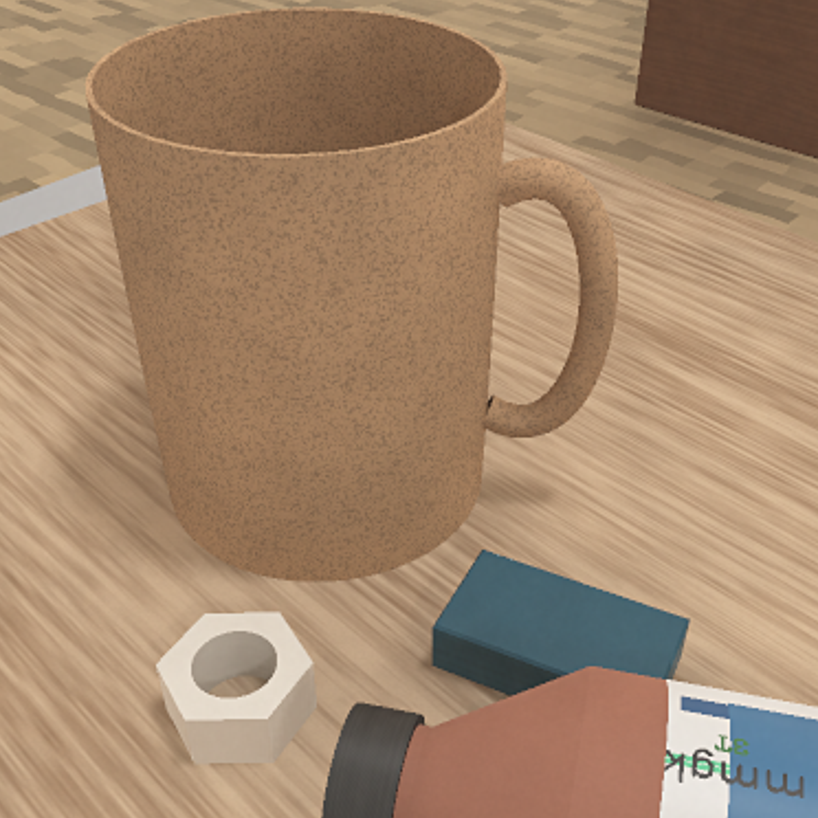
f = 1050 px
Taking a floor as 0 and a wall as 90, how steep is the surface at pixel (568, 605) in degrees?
Approx. 0°
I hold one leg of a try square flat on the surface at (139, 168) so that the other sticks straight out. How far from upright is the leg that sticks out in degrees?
Approx. 90°
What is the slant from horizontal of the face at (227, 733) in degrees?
Approx. 90°
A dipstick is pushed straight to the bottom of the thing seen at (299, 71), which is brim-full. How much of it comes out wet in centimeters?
Approx. 11.8 centimeters
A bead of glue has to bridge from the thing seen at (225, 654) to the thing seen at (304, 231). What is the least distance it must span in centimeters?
Approx. 2.7 centimeters
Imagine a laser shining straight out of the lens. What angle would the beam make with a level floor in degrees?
Approx. 37°
